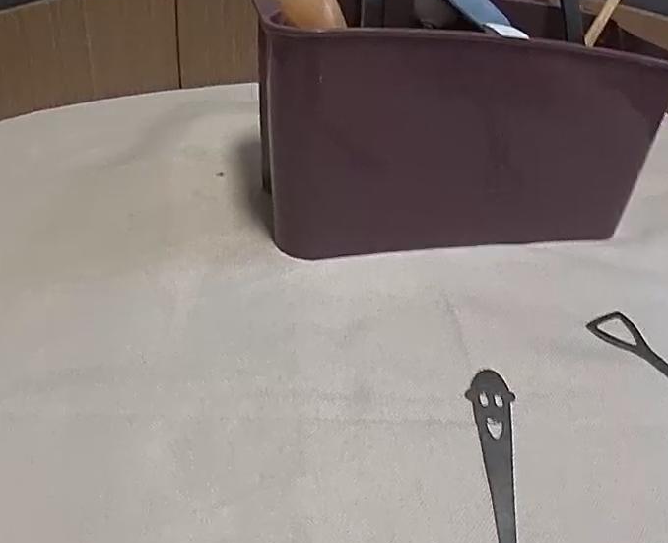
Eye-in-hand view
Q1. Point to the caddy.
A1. <453, 148>

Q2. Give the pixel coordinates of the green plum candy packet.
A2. I don't see the green plum candy packet anywhere in the frame.

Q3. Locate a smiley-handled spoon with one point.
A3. <498, 463>

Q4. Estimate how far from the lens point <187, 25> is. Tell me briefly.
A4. Depth: 399 mm.

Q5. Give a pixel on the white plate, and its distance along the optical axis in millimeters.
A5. There isn't a white plate in this view.

